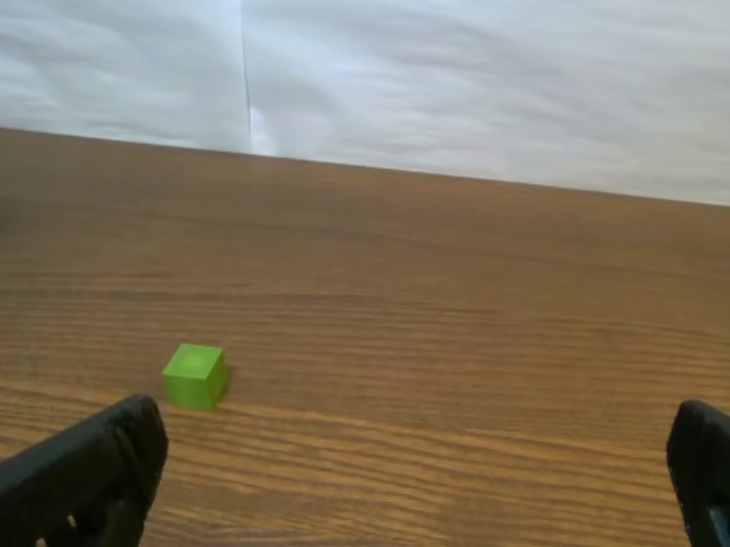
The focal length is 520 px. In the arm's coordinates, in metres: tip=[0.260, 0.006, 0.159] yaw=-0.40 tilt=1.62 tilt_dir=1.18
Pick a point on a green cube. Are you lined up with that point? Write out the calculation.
Green cube: at (196, 375)
Spot straight below the gripper: below the picture
Offset right in the picture ≈ -0.124 m
Offset up in the picture ≈ 0.140 m
Picture right, in the arm's axes = (cos(yaw), sin(yaw)) = (cos(-0.40), sin(-0.40)) = (0.921, -0.389)
Picture up, in the arm's axes = (-sin(yaw), cos(yaw)) = (0.389, 0.921)
Move = offset right · picture right + offset up · picture up = -0.124 · (0.921, -0.389) + 0.140 · (0.389, 0.921) = (-0.060, 0.177) m
New position = tip + move = (0.260, 0.006) + (-0.060, 0.177) = (0.200, 0.183) m
Length of the move = √((-0.060)² + 0.177²) = 0.187 m
Lined up (within 0.02 m)? 0.187 ≥ 0.02, so no
